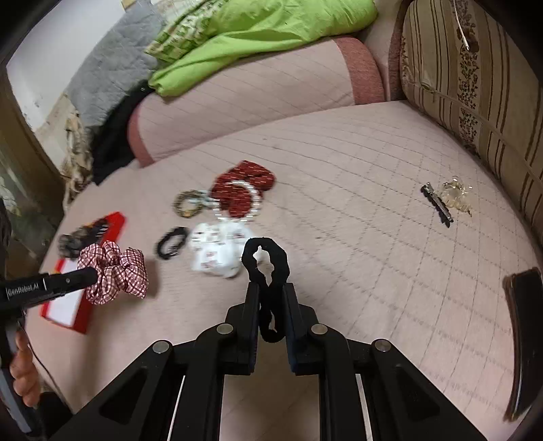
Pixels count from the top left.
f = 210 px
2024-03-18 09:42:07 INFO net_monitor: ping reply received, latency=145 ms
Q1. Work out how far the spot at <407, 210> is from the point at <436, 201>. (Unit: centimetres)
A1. ~4.5cm.

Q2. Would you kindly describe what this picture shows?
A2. A pale quilted surface, like a sofa or bed, holds several small scrunchies, bands and other items, with cushions and fabrics around it and dark gripper parts in the foreground.

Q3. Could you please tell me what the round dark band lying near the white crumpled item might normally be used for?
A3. It looks like a hair tie or bracelet, which would normally be used to hold hair or be worn on the wrist.

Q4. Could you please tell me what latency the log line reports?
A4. The log line reports a latency of 145 ms.

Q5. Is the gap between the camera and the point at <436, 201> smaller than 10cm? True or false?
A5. False.

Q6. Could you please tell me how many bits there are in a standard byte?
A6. A standard byte has eight bits.

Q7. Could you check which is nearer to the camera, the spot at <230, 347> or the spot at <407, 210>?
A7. The spot at <230, 347>.

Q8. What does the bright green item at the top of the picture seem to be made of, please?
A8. It seems to be made of soft fabric.

